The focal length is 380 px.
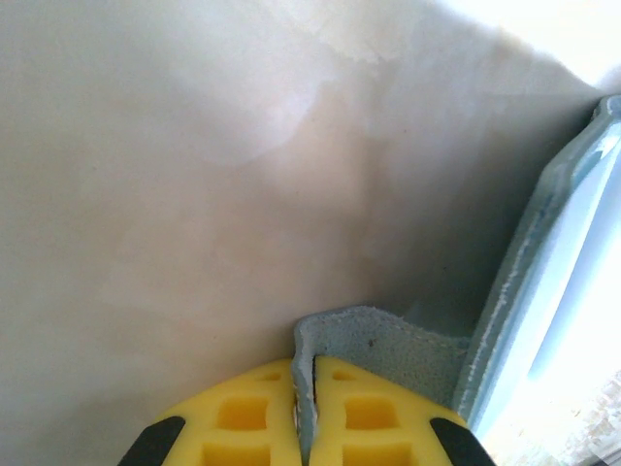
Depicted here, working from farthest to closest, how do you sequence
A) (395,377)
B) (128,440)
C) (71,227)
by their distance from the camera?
1. (395,377)
2. (128,440)
3. (71,227)

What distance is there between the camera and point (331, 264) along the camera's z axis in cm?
7.7

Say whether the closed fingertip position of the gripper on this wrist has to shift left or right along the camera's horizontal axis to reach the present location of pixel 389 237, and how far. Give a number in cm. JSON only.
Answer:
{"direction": "right", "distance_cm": 1.7}

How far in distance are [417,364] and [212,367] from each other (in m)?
0.051

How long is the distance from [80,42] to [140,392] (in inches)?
2.23

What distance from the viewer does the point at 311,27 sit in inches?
2.09

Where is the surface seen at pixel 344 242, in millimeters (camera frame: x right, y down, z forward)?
(8, 1, 76)

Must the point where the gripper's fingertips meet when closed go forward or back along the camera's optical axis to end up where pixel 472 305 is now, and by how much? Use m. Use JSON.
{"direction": "forward", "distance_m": 0.020}

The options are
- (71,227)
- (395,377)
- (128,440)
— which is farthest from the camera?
(395,377)

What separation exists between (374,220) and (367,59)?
3.0cm

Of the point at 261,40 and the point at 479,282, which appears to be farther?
the point at 479,282

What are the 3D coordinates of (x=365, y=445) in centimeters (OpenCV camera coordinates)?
(0.9, 3.2, 5.8)

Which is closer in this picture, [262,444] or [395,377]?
[262,444]

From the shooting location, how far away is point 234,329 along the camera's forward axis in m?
0.072

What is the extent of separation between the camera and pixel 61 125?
44 mm

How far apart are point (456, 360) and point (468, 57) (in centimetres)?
7.1

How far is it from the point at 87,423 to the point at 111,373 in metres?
0.011

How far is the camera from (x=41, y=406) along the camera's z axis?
0.060m

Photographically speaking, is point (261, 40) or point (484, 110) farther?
point (484, 110)

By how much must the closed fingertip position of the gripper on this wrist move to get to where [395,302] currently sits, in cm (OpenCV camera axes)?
(2.2, -1.8, 0.0)

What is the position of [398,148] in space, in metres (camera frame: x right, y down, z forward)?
(0.018, -0.016, 0.071)

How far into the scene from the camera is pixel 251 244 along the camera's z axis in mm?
65

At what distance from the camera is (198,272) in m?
0.063

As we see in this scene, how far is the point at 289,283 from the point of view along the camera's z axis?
0.242ft

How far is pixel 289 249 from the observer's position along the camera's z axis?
0.070m

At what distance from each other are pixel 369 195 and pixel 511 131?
0.040m

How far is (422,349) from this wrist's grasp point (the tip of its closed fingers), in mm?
29
